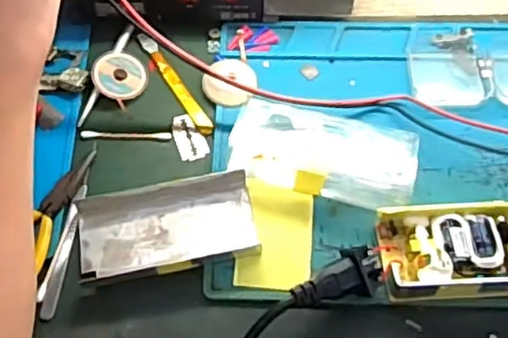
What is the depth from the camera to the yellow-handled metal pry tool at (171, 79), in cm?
52.8
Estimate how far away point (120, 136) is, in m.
0.49
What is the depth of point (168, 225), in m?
0.44
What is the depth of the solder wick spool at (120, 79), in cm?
52.2
